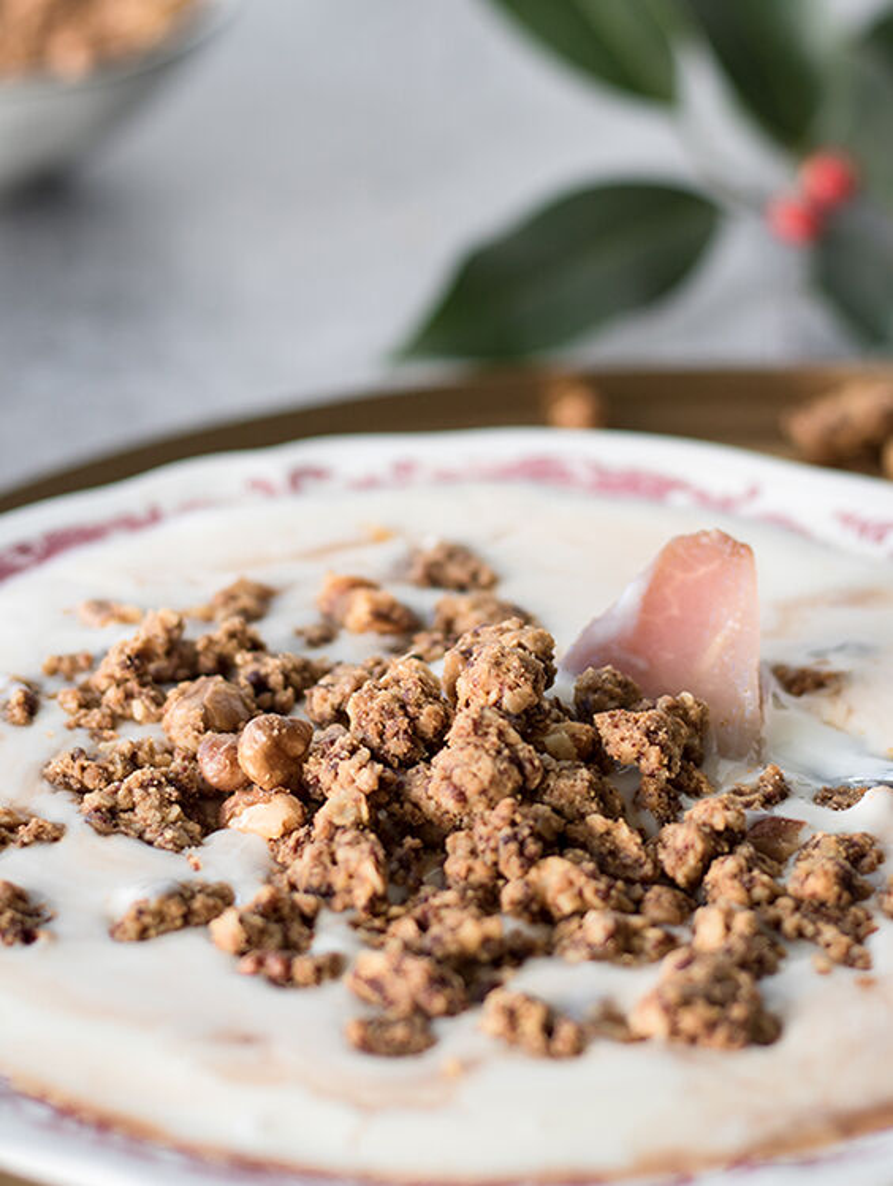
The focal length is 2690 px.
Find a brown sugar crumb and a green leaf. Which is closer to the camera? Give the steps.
Brown sugar crumb: at (705, 1004), depth ≈ 34.1 cm
Green leaf: at (570, 271), depth ≈ 60.0 cm
Compare the depths: 34.1 < 60.0
Closer: brown sugar crumb
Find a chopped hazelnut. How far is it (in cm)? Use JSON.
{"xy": [203, 711], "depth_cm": 38.9}
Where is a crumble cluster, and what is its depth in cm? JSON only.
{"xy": [456, 817], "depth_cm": 36.6}
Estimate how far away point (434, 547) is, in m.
0.443
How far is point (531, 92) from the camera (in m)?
0.811
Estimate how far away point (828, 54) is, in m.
0.591
